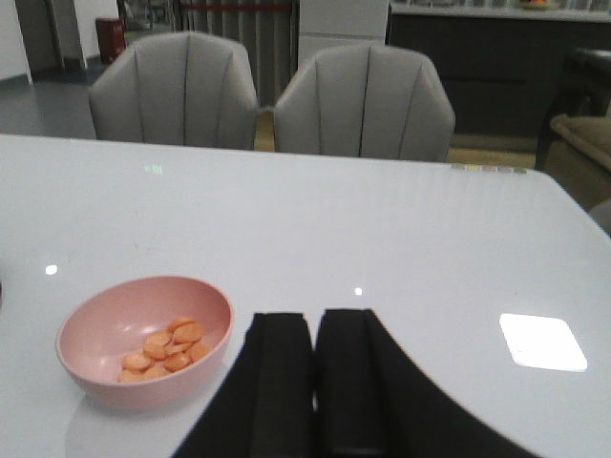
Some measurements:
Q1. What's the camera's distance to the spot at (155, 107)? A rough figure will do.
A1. I'd estimate 139 centimeters.

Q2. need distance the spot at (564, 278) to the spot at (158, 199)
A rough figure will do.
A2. I get 57 centimeters.

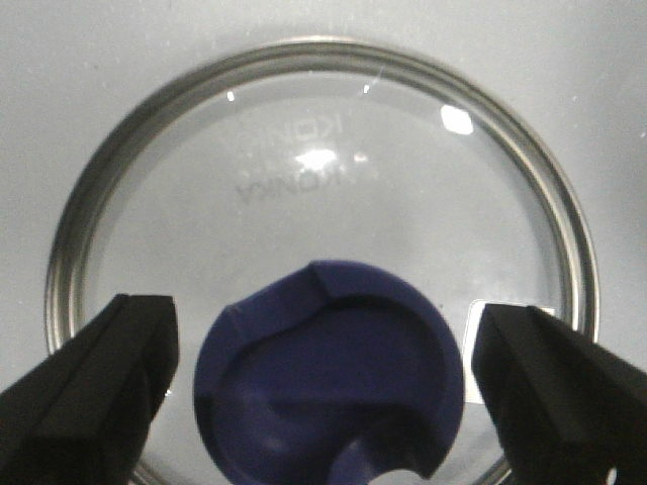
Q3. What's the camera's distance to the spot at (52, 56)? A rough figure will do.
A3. I'd estimate 16 centimeters.

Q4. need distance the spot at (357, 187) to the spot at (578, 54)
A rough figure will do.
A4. I get 8 centimeters.

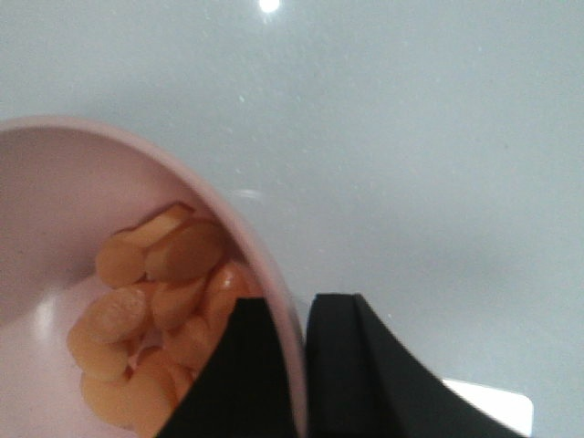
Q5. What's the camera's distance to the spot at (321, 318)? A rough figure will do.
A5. I'd estimate 10 centimeters.

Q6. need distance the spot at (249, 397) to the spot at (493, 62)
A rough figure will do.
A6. I get 15 centimeters.

